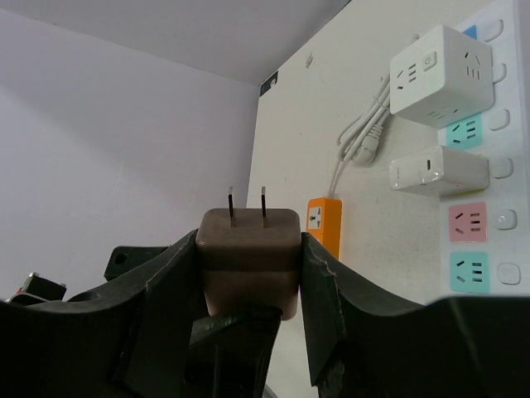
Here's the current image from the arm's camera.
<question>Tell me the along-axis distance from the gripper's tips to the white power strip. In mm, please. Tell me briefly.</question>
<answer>66 mm.</answer>
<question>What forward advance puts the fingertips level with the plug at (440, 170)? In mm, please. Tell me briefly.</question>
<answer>Around 96 mm to go.</answer>
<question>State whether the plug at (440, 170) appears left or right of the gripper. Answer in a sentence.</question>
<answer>I'd say right.</answer>
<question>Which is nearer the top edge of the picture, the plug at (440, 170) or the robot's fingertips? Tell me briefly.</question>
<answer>The plug at (440, 170) is closer to the top edge than the robot's fingertips.</answer>
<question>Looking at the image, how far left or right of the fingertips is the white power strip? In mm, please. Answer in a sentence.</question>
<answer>I'd say 187 mm to the right.</answer>
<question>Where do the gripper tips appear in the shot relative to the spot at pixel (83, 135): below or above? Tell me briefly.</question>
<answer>In the shot, the gripper tips are below the spot at pixel (83, 135).</answer>
